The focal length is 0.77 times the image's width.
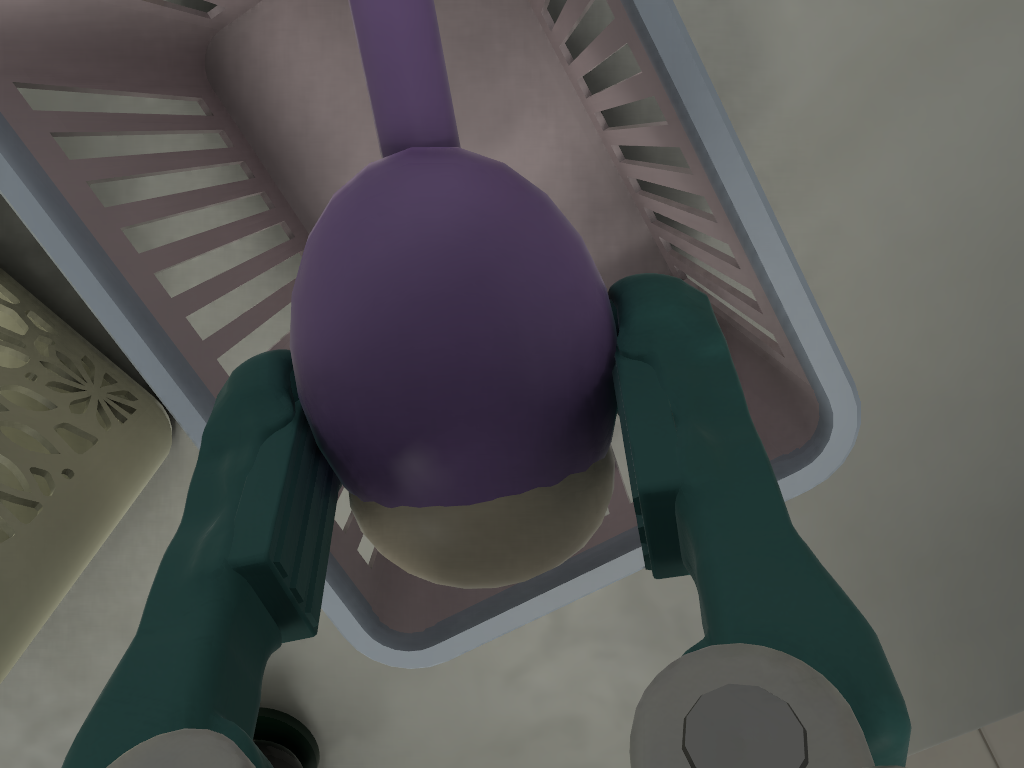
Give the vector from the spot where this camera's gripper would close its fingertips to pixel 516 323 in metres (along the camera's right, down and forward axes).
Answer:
(0.007, -0.006, -0.026)

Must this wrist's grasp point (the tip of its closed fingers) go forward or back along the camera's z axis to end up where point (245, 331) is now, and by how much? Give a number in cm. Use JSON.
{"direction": "forward", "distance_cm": 5.1}

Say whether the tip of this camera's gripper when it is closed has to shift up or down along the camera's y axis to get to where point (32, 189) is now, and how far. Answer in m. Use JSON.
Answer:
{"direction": "up", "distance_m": 0.033}

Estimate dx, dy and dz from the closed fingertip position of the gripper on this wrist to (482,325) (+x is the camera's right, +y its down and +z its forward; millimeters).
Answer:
(3, -6, -27)

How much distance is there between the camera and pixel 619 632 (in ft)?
0.871

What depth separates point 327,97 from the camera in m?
0.209

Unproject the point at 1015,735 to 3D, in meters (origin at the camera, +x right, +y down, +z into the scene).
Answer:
(0.799, 0.557, 1.257)

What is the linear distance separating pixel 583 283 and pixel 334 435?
0.038m

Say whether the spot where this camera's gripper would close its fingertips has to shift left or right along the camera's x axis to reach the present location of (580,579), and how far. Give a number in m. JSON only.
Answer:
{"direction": "right", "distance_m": 0.020}

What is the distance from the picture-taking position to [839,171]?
214mm

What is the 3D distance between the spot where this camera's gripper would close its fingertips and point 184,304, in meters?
0.071

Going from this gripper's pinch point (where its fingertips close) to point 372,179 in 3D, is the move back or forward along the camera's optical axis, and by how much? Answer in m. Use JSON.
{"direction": "back", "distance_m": 0.024}

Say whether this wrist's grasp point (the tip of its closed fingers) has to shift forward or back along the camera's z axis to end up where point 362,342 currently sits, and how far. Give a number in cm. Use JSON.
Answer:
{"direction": "back", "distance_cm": 2.5}

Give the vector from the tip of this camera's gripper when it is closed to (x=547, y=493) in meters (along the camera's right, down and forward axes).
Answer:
(0.011, 0.016, -0.017)

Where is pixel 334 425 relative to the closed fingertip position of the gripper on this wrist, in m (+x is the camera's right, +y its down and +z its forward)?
(-0.017, 0.006, -0.018)

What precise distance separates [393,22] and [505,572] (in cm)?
7.4

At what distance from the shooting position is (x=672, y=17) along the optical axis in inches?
4.89

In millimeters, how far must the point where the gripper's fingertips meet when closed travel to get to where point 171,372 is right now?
62

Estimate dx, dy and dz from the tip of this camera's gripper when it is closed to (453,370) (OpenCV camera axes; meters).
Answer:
(0.000, -0.001, -0.026)

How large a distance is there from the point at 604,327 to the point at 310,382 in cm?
3.9
